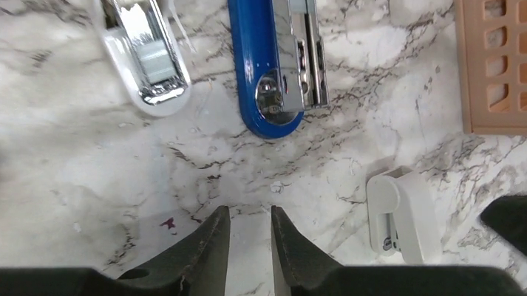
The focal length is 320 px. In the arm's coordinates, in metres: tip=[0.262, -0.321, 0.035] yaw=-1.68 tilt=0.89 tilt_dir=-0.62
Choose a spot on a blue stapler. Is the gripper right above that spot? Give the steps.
Blue stapler: pixel (276, 38)
Going straight down, the gripper lands at: (229, 204)
Error right in the picture ≈ 0.015 m
Error up in the picture ≈ 0.081 m
Picture right, in the arm's axes = (cos(yaw), sin(yaw)) = (cos(-1.68), sin(-1.68)) = (-0.109, -0.994)
Picture up, in the arm's axes = (-sin(yaw), cos(yaw)) = (0.994, -0.109)
Move = error right · picture right + error up · picture up = 0.015 · (-0.109, -0.994) + 0.081 · (0.994, -0.109) = (0.079, -0.024) m
Target = tip + move = (0.262, -0.321) + (0.079, -0.024) = (0.341, -0.345) m
Distance to move = √(0.079² + (-0.024)²) = 0.083 m
Lined up (within 0.02 m)? 0.083 ≥ 0.02, so no
